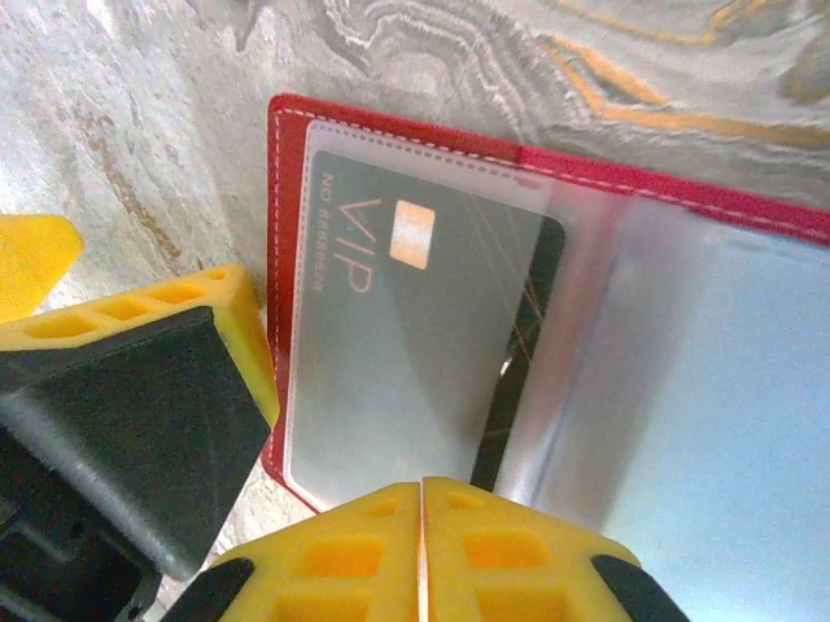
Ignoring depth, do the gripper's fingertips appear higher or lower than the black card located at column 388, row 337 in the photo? lower
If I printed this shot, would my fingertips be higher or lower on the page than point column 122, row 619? higher
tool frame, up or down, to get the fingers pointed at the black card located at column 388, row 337 up
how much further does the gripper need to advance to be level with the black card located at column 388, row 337 0.027 metres
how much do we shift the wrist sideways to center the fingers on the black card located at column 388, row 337 0.007 metres left
